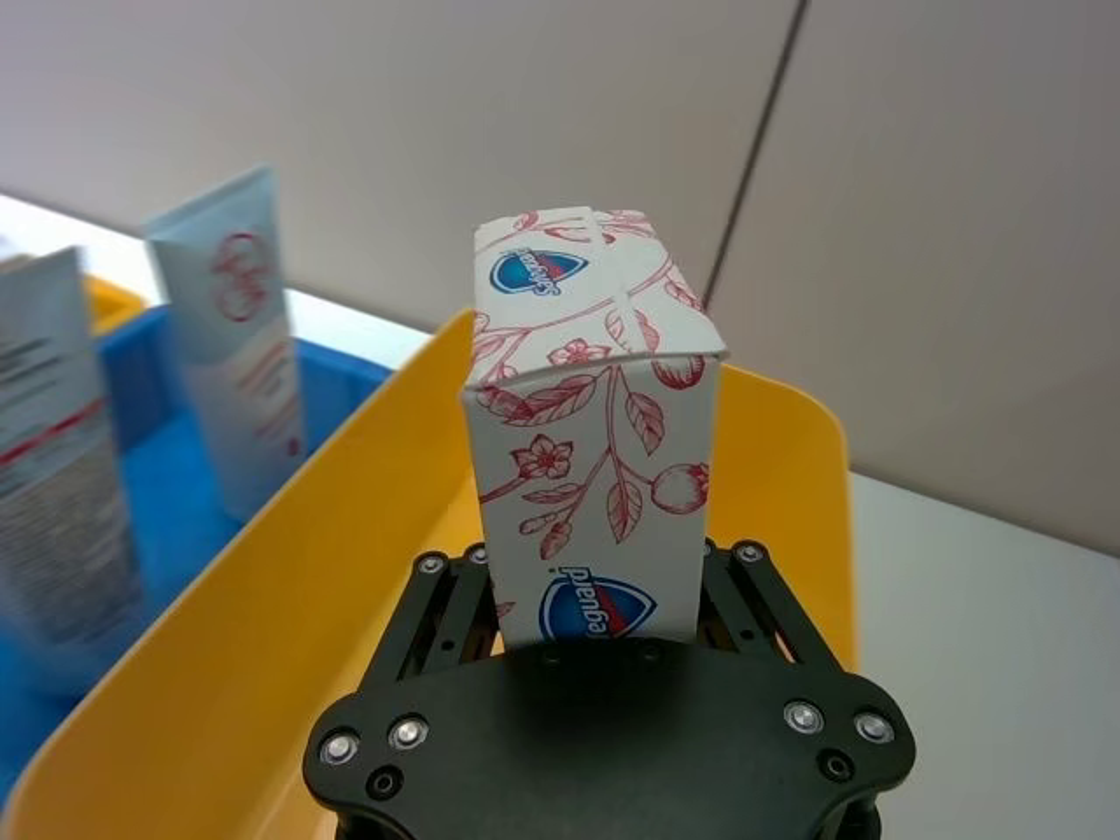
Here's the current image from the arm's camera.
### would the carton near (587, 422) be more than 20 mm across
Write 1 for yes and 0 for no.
1

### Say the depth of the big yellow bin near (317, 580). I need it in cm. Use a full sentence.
The big yellow bin near (317, 580) sits 26.1 cm from the camera.

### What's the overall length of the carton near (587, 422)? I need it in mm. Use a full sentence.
The longest measurement of the carton near (587, 422) is around 84 mm.

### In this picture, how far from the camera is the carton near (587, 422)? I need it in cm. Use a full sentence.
From where the picture was taken, the carton near (587, 422) is about 9.9 cm away.

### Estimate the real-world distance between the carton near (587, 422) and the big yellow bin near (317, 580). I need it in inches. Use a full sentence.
The segment joining the carton near (587, 422) and the big yellow bin near (317, 580) has a length of 7.8 in.

